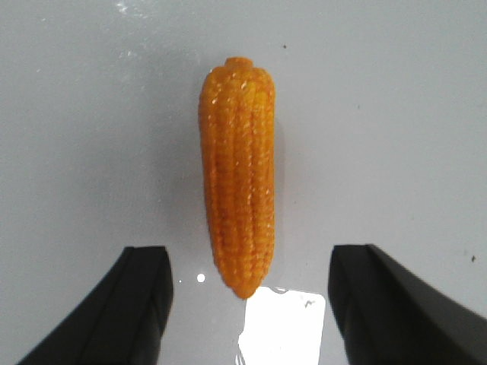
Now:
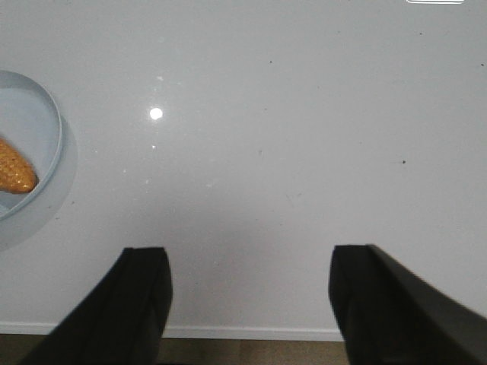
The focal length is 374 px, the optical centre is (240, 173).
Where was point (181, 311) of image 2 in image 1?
out of view
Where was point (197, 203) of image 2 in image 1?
hidden
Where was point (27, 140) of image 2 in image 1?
out of view
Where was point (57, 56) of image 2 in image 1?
out of view
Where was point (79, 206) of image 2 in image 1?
out of view
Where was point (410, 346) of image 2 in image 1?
on the gripper
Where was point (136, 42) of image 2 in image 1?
out of view
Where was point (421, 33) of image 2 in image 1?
out of view
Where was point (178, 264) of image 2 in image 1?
out of view
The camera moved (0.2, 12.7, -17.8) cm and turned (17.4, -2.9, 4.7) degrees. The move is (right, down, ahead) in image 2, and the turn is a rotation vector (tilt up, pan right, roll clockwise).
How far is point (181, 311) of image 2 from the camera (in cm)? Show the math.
In image 1: out of view, so can't triangulate
Estimated depth ≈ 34.5 cm
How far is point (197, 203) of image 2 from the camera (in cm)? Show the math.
In image 1: hidden, so can't triangulate
Estimated depth ≈ 38.2 cm
